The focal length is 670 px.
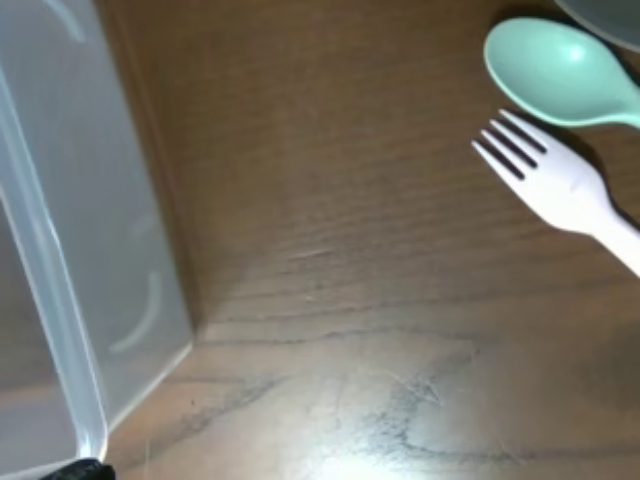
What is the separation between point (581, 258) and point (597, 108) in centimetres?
5.6

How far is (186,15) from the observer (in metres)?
0.26

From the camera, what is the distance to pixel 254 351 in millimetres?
276

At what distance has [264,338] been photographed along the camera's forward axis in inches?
10.78

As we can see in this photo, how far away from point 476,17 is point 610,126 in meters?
0.06

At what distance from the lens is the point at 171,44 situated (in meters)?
0.27

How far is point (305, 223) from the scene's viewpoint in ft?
0.87

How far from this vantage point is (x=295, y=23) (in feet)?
0.84

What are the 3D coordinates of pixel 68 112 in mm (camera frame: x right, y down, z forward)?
(-83, -43, 246)

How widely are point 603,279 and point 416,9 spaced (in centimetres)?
12.3

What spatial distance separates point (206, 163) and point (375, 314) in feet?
0.28

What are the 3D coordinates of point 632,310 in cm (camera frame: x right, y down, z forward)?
(12.1, 2.7, 24.2)

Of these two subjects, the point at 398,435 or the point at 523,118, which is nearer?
the point at 523,118

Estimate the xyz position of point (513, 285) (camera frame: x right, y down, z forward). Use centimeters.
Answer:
(7.5, 1.7, 25.0)

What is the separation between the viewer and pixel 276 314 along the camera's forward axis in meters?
0.27

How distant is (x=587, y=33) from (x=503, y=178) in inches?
2.28

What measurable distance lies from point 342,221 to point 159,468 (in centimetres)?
13.2

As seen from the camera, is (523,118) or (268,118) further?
(268,118)

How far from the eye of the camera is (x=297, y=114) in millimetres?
260

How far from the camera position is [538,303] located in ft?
0.82
